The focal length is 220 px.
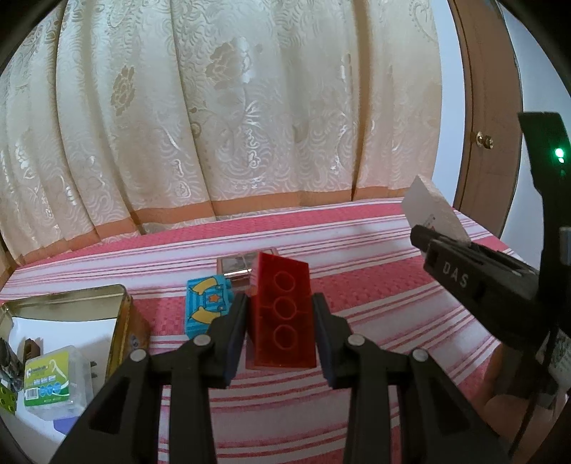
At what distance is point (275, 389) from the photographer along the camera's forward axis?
0.14 m

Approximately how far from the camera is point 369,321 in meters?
0.19

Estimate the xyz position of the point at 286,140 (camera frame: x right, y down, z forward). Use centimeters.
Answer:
(1.1, -16.9, 32.8)

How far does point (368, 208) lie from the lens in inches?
15.75

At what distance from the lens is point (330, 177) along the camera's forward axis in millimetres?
392

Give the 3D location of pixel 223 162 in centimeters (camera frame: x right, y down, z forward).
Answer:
(-9.3, -13.3, 33.2)

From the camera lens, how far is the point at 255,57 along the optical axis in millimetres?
236

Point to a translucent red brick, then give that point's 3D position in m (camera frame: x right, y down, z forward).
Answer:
(282, 314), at (0.001, 0.036, 0.107)

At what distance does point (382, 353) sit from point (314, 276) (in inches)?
6.98

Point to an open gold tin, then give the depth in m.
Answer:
[118,321], 0.126 m

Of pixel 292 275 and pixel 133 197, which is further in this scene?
pixel 133 197

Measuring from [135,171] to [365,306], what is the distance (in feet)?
1.29

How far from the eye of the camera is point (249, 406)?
4.94 inches

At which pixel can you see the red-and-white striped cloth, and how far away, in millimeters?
(375, 285), 226 millimeters

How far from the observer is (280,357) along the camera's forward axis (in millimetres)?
93

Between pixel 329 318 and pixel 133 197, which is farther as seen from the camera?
pixel 133 197

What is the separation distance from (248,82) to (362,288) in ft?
1.07

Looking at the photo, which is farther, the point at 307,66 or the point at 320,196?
the point at 320,196

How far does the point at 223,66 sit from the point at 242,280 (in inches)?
12.10

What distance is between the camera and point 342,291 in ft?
0.73

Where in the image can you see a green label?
[54,382]
